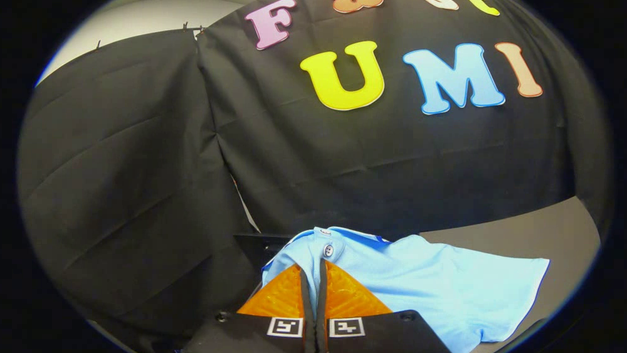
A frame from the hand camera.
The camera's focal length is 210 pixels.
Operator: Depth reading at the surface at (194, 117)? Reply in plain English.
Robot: The surface at (194, 117) has a depth from the camera of 0.814 metres.
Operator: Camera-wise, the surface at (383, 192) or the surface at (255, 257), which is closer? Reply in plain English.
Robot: Of the surface at (383, 192) and the surface at (255, 257), the shallower in depth is the surface at (255, 257).
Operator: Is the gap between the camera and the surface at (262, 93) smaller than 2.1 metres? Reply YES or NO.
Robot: YES
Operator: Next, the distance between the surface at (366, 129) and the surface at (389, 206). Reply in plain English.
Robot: The real-world distance between the surface at (366, 129) and the surface at (389, 206) is approximately 0.398 metres.
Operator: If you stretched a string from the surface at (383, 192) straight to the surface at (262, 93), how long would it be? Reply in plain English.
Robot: In the real scene, the surface at (383, 192) and the surface at (262, 93) are separated by 0.734 metres, point to point.
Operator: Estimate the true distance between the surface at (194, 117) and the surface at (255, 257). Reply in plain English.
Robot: From the surface at (194, 117) to the surface at (255, 257) it is 0.771 metres.
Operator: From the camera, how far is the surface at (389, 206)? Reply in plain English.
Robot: The surface at (389, 206) has a depth from the camera of 0.860 metres.
